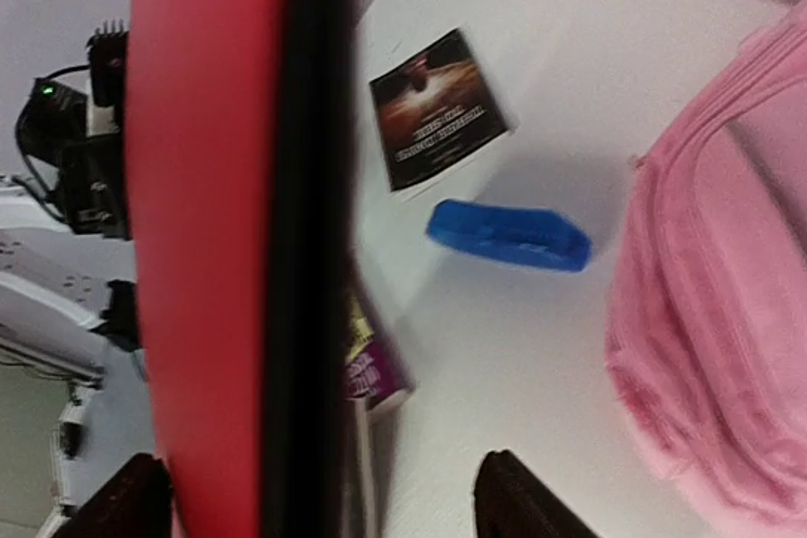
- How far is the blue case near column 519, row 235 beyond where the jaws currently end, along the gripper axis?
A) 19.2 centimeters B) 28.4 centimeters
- B
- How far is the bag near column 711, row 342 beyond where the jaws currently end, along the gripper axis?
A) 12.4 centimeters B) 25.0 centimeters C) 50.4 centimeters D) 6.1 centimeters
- A
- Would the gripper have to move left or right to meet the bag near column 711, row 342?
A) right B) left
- A
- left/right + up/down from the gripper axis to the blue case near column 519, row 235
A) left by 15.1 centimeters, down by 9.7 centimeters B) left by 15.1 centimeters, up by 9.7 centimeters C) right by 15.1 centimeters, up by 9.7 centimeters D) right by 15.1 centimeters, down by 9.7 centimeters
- D
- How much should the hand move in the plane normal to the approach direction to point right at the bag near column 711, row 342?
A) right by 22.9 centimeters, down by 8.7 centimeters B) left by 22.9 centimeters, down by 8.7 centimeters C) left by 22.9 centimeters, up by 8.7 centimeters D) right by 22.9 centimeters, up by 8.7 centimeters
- A
